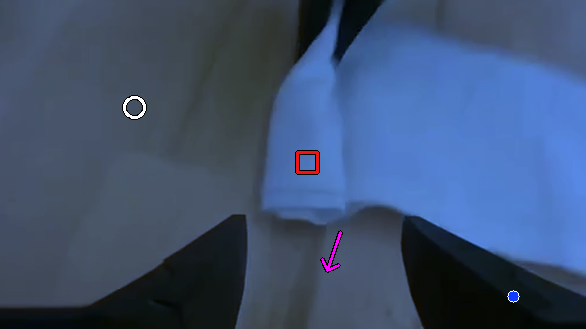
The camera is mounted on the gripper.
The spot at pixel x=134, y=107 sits 16.3 centimeters from the camera.
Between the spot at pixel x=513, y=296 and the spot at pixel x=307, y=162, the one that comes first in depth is the spot at pixel x=513, y=296.
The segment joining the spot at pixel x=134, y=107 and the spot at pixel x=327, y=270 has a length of 10.7 centimeters.
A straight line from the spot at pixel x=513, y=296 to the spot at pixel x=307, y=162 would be 10.4 centimeters long.
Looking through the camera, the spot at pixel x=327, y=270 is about 15.5 centimeters away.
